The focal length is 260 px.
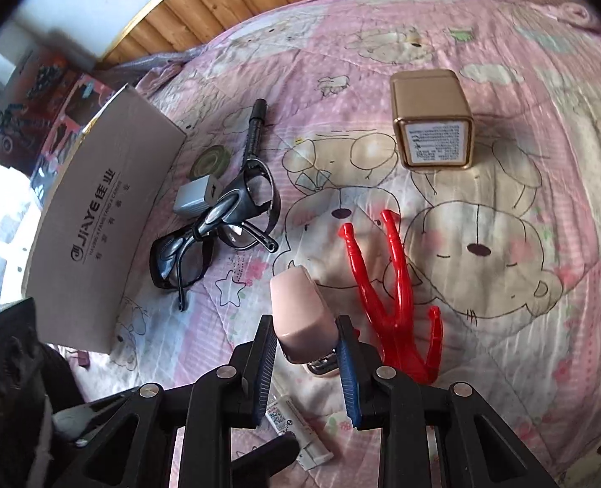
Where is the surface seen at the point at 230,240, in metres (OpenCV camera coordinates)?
(-0.054, -0.003, 0.193)

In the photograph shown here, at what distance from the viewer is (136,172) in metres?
0.252

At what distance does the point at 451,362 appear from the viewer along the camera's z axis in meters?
0.104

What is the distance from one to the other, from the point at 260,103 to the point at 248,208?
0.148 metres

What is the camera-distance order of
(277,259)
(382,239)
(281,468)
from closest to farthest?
1. (281,468)
2. (382,239)
3. (277,259)

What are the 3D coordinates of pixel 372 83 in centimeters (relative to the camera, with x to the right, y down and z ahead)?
(6.6, -14.9, 20.0)

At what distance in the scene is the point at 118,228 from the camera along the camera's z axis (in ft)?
0.792

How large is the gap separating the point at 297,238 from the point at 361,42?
26.5 cm

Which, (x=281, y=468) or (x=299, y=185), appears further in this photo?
(x=299, y=185)

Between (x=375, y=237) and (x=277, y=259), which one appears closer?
(x=375, y=237)

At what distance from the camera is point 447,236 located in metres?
0.129

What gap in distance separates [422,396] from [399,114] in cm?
13.3

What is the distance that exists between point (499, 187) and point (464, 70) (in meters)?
0.138

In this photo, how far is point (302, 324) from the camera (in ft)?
0.324

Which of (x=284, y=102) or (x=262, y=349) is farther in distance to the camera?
(x=284, y=102)

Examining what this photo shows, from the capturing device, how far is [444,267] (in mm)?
124

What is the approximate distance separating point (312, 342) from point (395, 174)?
0.390ft

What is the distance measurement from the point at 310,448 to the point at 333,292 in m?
0.093

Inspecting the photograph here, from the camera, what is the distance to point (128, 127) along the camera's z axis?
228 millimetres

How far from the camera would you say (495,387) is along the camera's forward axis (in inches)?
3.45

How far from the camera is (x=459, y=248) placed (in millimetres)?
124

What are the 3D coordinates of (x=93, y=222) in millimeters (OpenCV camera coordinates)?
(-222, -26, 211)

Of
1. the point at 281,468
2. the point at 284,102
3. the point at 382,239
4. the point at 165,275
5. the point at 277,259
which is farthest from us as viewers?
the point at 284,102
